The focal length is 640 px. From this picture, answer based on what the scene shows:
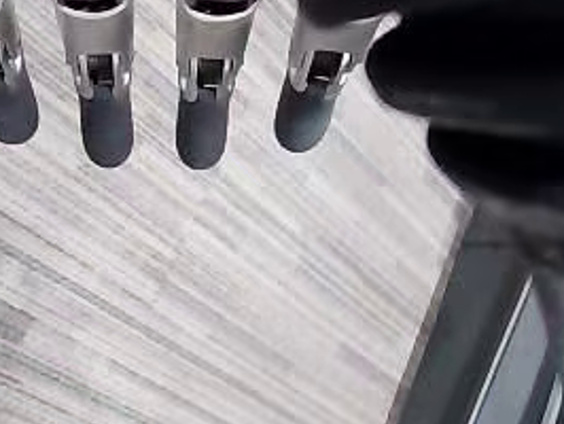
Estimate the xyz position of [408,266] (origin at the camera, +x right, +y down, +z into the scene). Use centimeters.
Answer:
(19.2, 8.7, 103.4)

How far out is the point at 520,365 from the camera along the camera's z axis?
953 mm

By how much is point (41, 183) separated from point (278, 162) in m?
0.332

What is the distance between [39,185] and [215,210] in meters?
0.228

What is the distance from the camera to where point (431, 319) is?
1.068 m

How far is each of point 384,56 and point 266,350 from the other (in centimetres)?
77.3

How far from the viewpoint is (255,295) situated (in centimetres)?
82.7

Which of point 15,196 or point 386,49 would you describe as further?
point 15,196

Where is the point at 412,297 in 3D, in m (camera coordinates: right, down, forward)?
(0.201, 0.137, 1.039)

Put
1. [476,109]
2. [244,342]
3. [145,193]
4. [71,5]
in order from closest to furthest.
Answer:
[476,109] → [71,5] → [145,193] → [244,342]

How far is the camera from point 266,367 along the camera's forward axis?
2.729 feet

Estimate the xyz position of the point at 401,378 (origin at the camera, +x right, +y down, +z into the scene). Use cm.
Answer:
(18.5, 26.0, 101.5)

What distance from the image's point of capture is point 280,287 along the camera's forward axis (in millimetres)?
857

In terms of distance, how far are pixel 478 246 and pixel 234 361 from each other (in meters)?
0.485

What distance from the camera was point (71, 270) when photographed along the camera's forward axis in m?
0.651

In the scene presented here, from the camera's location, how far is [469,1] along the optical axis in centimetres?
7.0

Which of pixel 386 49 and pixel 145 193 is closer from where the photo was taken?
pixel 386 49

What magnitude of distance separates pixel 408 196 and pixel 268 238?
28.8 centimetres

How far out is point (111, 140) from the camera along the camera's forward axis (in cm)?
17.3

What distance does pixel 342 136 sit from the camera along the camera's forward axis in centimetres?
94.7

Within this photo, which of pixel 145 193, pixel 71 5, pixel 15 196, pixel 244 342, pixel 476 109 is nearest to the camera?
pixel 476 109

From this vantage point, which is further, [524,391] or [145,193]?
[524,391]

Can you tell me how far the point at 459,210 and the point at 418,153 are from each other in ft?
0.443
